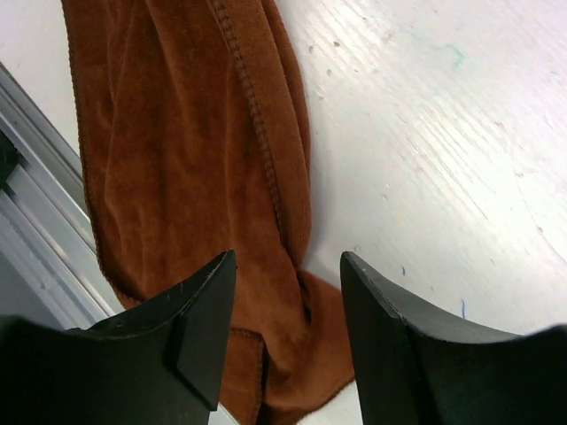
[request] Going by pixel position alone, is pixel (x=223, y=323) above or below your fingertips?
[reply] below
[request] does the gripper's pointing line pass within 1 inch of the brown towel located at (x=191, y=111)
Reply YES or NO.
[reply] NO
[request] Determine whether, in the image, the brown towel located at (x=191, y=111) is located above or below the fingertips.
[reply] above
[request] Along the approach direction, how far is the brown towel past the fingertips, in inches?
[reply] about 4.5 inches
